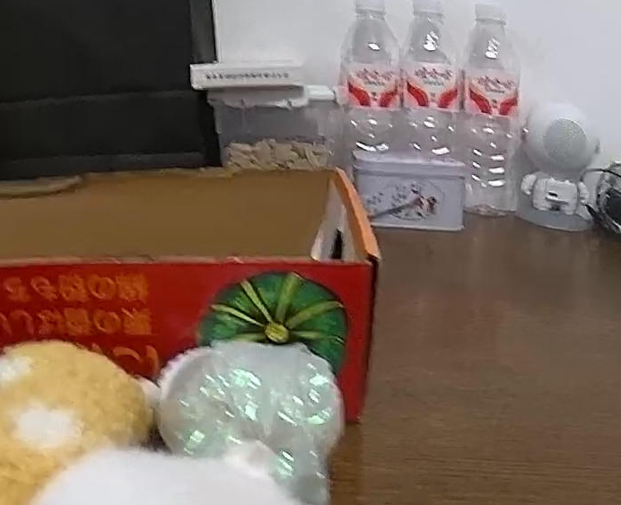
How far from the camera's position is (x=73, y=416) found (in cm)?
16.9

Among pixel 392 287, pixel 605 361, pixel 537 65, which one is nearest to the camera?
pixel 605 361

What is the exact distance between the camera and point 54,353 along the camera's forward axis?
203 millimetres

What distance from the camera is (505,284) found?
482mm

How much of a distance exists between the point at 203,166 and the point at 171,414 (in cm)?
46.5

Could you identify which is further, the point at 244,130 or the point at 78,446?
the point at 244,130

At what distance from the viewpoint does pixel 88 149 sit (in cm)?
64.2

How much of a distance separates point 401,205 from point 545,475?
15.63 inches

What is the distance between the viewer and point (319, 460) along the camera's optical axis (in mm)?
188

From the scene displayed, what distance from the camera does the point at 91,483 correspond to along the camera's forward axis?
0.146m

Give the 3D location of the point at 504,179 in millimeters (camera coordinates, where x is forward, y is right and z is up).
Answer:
(709, 213, 86)

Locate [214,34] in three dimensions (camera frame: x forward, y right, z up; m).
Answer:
(0.686, -0.092, 0.236)

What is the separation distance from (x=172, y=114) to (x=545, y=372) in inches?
16.97

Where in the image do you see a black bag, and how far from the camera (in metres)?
(80, 31), 0.617 metres

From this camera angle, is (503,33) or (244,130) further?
(503,33)

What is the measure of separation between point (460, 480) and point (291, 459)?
0.090 meters

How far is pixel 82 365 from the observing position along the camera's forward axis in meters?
0.201

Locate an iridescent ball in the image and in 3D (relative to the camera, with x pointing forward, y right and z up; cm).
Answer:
(249, 406), at (19.4, -1.8, -4.6)

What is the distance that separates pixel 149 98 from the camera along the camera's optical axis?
62.6cm
